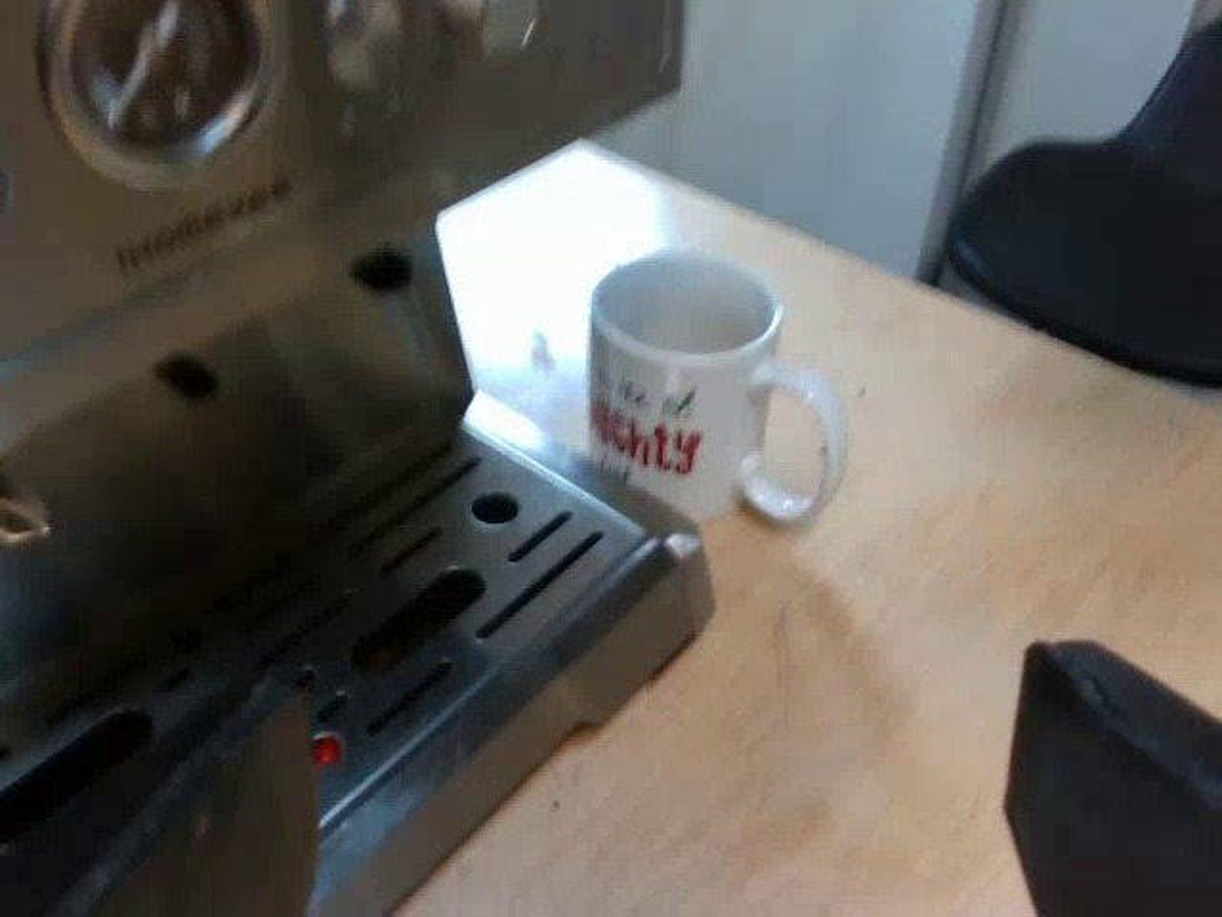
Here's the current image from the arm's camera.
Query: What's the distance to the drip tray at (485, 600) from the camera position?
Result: 15.8 inches
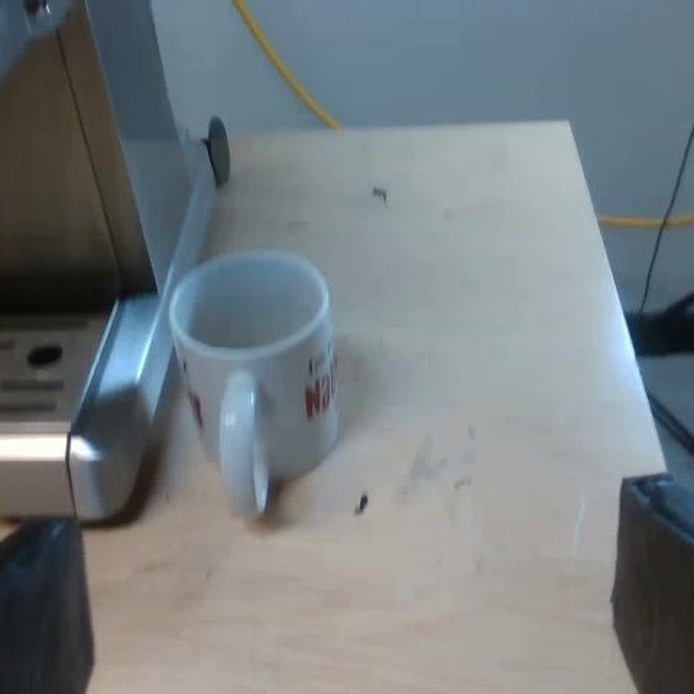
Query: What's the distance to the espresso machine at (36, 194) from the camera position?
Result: 19.1 inches
